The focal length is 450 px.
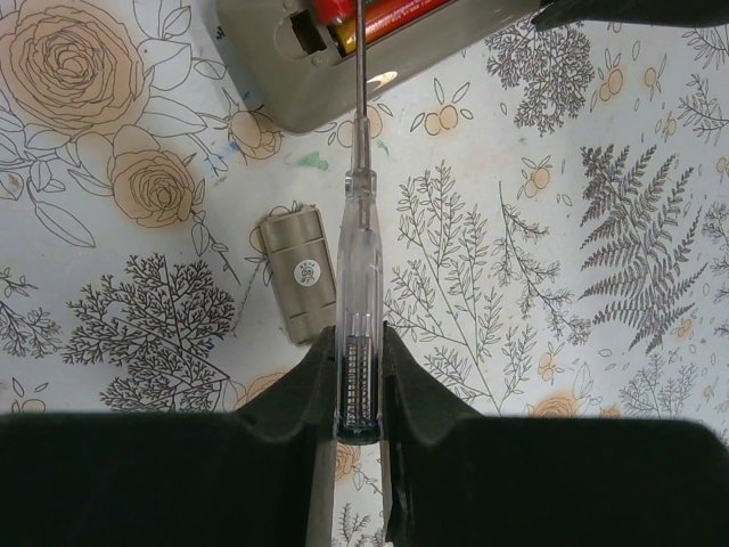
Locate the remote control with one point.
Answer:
(308, 68)

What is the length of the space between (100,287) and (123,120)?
0.057m

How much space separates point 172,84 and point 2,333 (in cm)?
10.0

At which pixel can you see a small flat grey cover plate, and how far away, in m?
(299, 276), 0.180 m

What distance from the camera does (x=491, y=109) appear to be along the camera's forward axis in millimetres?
194

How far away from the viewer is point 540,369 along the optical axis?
256 millimetres

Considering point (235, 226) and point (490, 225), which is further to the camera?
point (490, 225)

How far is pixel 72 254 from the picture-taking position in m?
0.149

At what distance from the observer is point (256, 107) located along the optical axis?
157 mm

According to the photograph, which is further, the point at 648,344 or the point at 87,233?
the point at 648,344

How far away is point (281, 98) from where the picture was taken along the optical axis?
0.145 meters

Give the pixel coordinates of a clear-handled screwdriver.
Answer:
(358,274)

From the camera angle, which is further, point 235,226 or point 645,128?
point 645,128

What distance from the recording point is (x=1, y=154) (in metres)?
0.134

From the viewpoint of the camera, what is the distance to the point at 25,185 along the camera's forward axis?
5.44 inches

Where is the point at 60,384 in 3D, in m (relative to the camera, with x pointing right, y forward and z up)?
(-0.109, 0.159, -0.038)

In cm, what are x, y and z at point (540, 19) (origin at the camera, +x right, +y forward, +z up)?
(6.0, 15.0, 8.8)

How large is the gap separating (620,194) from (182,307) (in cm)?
22.5

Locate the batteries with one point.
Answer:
(387, 13)

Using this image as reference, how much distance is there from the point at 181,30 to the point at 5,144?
0.209 feet

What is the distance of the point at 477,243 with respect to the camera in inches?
8.36
